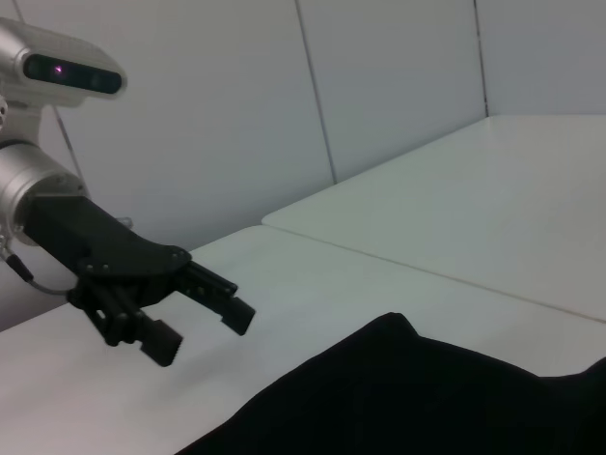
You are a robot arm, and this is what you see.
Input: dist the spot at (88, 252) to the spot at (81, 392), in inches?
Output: My estimate is 7.6 in.
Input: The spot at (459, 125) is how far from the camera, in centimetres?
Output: Depth: 116.6 cm.
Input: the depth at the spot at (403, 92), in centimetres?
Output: 107.7 cm from the camera.
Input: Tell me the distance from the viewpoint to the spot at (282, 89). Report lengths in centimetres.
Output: Maybe 93.6 cm.
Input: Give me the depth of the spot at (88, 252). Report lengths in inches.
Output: Around 16.2 in.
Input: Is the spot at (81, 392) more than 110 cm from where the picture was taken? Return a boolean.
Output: false
